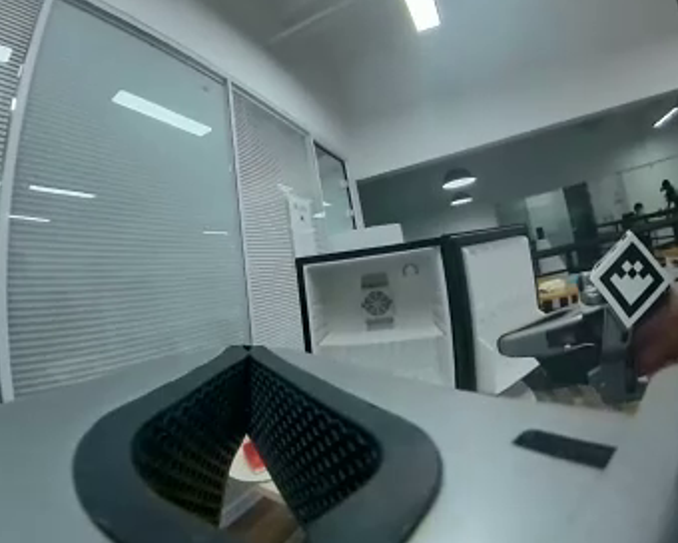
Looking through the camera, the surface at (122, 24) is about 0.83 m away.
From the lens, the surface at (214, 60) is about 1.40 m away.
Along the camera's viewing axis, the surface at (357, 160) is 3.36 m out.
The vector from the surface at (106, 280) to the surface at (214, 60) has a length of 1.44 m.
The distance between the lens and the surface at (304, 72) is 2.63 m.
